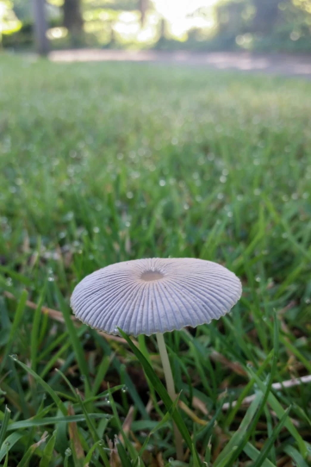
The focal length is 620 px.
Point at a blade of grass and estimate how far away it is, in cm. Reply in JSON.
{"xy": [74, 340], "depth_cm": 14.6}
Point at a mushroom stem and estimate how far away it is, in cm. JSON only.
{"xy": [170, 389], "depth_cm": 13.2}
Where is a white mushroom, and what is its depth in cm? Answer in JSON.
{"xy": [156, 301], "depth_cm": 11.8}
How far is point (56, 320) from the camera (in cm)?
16.6
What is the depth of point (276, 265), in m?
0.193
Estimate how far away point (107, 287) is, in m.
0.125
